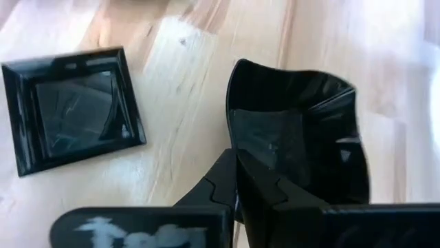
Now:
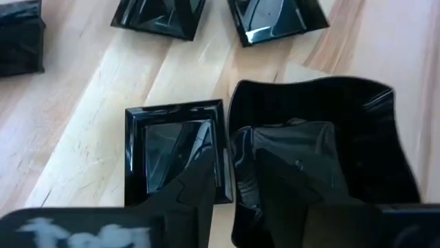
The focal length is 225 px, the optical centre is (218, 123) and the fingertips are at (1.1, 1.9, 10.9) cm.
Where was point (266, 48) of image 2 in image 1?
[142, 1]
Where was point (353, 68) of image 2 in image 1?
[225, 26]
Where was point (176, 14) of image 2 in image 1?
out of view
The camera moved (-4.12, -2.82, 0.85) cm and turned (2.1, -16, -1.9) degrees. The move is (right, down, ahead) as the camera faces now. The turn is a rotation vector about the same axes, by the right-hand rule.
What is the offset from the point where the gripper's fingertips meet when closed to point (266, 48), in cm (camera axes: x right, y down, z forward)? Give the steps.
Match in image 1: (142, 1)
Lens distortion: small
Without the rotation = (142, 1) rotated by (-2.1, 16, 1.9) degrees = (212, 16)
Parallax in x = 212 - 266 = -54 px
Pixels from centre = 212 - 218 = -6 px
Depth = (focal length * move right - pixels from centre * move ahead) / parallax = (225 * (-4.12) - (-6) * 0.85) / (-54) = (-927 - (-5.1)) / (-54) = -921.9 / (-54) = 17.1 cm
Right of the camera = (x - centre x) * depth / focal length = (266 - 218) * 17.1 / 225 = 3.6 cm
Down from the camera = (y - centre y) * depth / focal length = (48 - 123) * 17.1 / 225 = -5.7 cm
Offset = (right, down, depth) - fingertips = (3.6, -5.7, 17.1) - (1.1, 1.9, 10.9) = (2.5, -7.6, 6.2) cm
Would the fingertips close on that exact spot? no
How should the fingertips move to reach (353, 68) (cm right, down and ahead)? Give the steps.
Match in image 1: (225, 26)
Lens distortion: small
Without the rotation = (225, 26) rotated by (-2.1, 16, 1.9) degrees = (293, 32)
Parallax in x = 293 - 353 = -60 px
Pixels from centre = 293 - 218 = 75 px
Depth = (focal length * move right - pixels from centre * move ahead) / parallax = (225 * (-4.12) - 75 * 0.85) / (-60) = (-927 - 63.75) / (-60) = -990.75 / (-60) = 16.5 cm
Right of the camera = (x - centre x) * depth / focal length = (353 - 218) * 16.5 / 225 = 9.9 cm
Down from the camera = (y - centre y) * depth / focal length = (68 - 123) * 16.5 / 225 = -4.0 cm
Offset = (right, down, depth) - fingertips = (9.9, -4.0, 16.5) - (1.1, 1.9, 10.9) = (8.8, -5.9, 5.6) cm
Would the fingertips close on that exact spot? no
